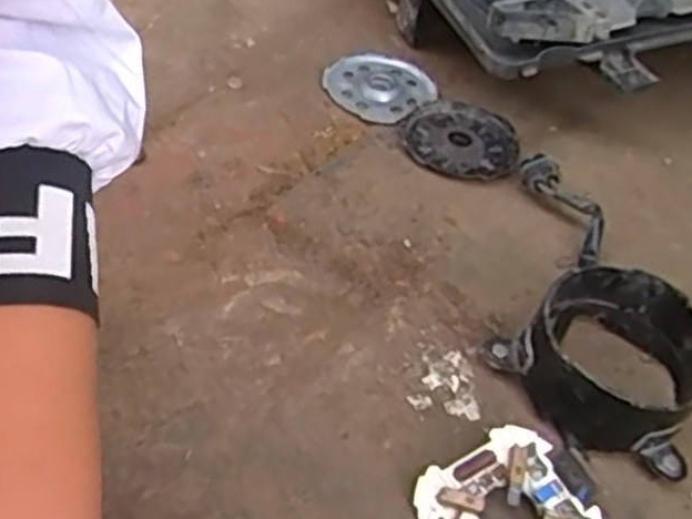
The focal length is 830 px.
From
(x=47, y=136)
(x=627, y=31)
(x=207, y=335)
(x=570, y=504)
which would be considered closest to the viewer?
(x=47, y=136)

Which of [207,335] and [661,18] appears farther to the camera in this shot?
[661,18]

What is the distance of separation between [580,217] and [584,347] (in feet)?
0.39

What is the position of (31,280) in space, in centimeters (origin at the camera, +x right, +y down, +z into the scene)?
(-9.6, 0.6, 24.8)

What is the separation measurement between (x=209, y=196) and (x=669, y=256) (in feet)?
1.21

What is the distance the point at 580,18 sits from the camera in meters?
0.74

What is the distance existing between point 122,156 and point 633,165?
1.938ft

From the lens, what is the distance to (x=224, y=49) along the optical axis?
83.5 centimetres

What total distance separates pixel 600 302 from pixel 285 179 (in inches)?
10.58

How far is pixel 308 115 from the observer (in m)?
0.78

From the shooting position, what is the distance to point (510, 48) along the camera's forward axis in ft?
2.55

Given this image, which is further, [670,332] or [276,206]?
[276,206]

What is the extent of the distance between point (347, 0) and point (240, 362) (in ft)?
1.73

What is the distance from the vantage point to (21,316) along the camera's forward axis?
24.0 centimetres

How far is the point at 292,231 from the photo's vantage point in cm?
66.7

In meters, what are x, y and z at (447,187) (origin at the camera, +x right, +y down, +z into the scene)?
(0.085, -0.061, 0.722)

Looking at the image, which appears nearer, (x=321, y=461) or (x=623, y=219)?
(x=321, y=461)

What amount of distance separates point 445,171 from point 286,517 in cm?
34.9

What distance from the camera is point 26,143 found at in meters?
0.26

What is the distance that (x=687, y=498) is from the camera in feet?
1.79

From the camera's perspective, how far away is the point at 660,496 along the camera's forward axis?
0.55m

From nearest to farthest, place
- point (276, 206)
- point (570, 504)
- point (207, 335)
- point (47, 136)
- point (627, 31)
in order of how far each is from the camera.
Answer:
point (47, 136) → point (570, 504) → point (207, 335) → point (276, 206) → point (627, 31)

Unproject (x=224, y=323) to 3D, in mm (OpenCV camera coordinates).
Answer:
(-86, 45, 588)
